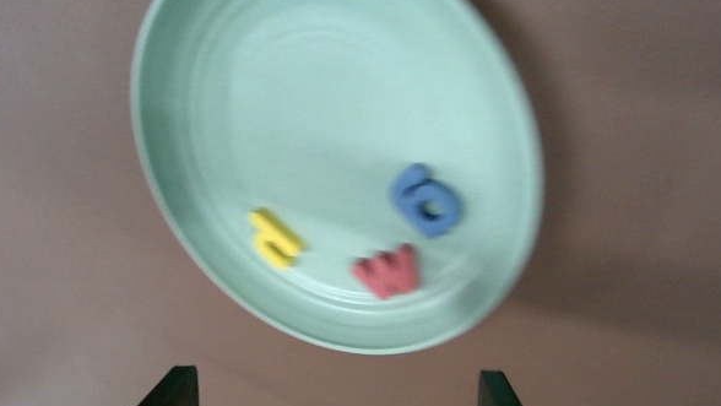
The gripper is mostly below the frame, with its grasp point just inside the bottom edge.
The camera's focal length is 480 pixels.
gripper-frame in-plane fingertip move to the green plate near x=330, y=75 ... left: 0.3 inches, then up: 4.7 inches
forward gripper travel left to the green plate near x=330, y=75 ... 2.3 inches
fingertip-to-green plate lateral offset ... left: 0.3 inches
